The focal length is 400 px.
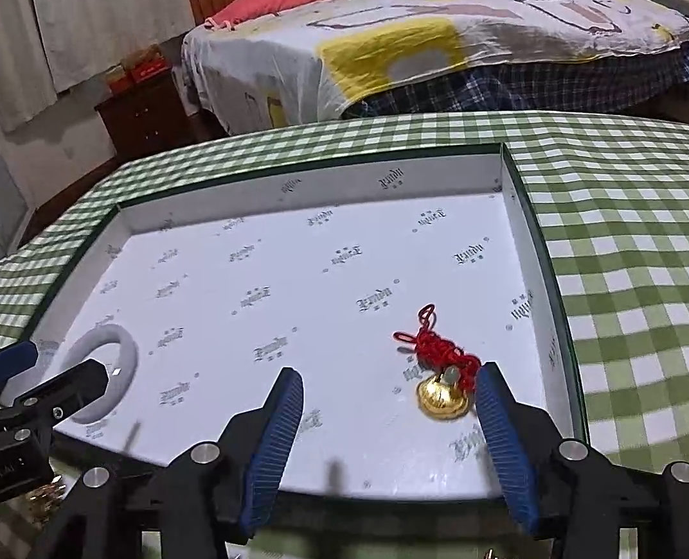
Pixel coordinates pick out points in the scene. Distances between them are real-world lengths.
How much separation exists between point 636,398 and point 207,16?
8.362ft

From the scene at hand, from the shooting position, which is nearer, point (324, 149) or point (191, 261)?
point (191, 261)

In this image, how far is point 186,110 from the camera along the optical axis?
2.082m

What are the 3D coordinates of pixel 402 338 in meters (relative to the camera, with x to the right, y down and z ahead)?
(0.027, 0.027, 0.181)

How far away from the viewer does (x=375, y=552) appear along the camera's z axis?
0.117m

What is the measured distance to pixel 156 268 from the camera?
0.911ft

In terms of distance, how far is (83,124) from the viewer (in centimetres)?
189.9

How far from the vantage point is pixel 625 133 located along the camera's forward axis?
1.010 feet

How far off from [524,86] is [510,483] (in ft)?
2.184

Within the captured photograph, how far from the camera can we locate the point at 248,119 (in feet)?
2.958

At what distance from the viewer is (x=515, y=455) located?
0.255 feet

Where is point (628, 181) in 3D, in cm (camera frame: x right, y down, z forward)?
(21.2, -7.5, 23.4)

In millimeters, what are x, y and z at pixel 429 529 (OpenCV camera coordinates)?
(28, 90, 119)

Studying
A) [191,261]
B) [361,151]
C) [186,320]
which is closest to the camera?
[186,320]

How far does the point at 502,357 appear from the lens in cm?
16.0

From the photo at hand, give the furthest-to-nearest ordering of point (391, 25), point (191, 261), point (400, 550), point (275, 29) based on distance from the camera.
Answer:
point (275, 29), point (391, 25), point (191, 261), point (400, 550)

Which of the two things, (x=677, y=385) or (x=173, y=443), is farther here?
(x=173, y=443)

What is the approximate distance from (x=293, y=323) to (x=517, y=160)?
227 millimetres

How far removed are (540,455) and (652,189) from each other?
25.6cm

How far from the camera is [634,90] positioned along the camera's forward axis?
2.301ft

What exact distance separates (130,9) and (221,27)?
658 millimetres

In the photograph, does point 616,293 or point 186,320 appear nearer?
point 616,293

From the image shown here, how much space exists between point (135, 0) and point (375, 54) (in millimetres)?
2096
